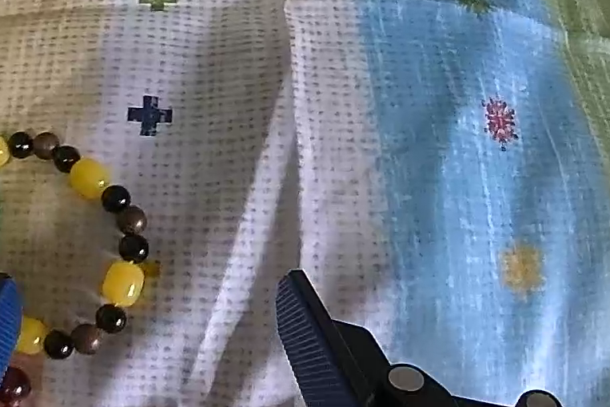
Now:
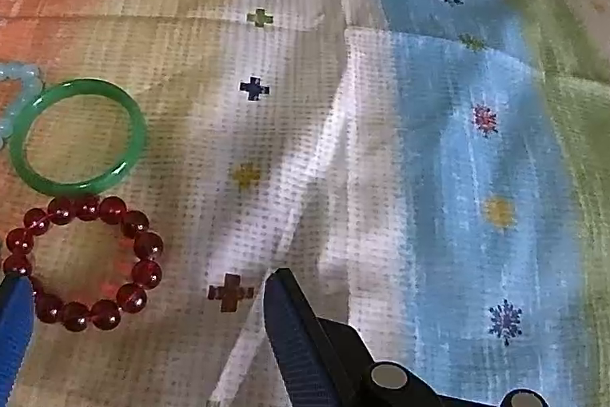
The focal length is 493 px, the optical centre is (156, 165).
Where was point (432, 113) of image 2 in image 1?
[426, 124]
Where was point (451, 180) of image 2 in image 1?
[455, 232]
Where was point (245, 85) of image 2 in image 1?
[134, 112]
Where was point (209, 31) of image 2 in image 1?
[82, 28]
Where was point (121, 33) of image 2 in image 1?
out of view
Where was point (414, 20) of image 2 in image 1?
out of view
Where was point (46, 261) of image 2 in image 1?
out of view
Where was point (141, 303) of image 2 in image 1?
out of view
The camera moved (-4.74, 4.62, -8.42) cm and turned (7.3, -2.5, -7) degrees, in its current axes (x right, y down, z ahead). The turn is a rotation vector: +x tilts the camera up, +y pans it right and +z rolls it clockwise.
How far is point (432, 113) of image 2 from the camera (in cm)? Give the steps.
In image 1: (426, 124)
Lens distortion: too large to triangulate
Depth by eye: about 24.3 cm
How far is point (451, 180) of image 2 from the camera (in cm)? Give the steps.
In image 1: (455, 232)
Lens distortion: too large to triangulate
Depth by eye: about 22.2 cm
